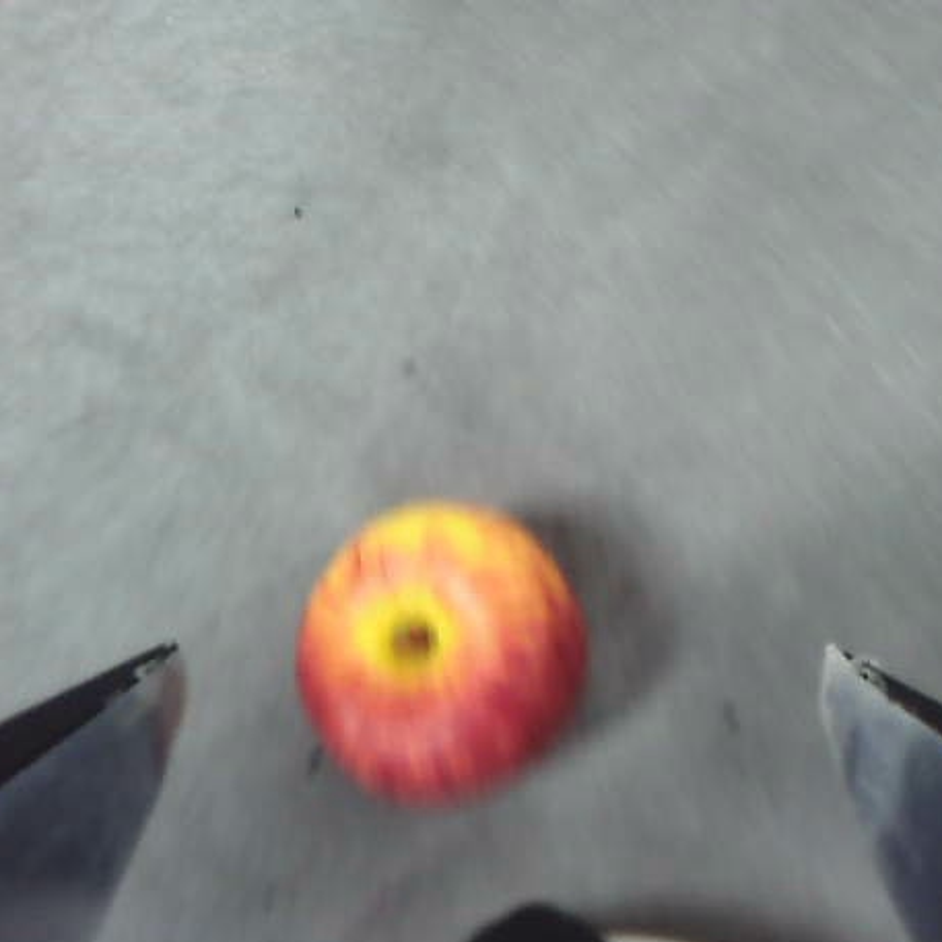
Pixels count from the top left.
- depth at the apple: 21.1 cm.
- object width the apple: 6.9 cm.
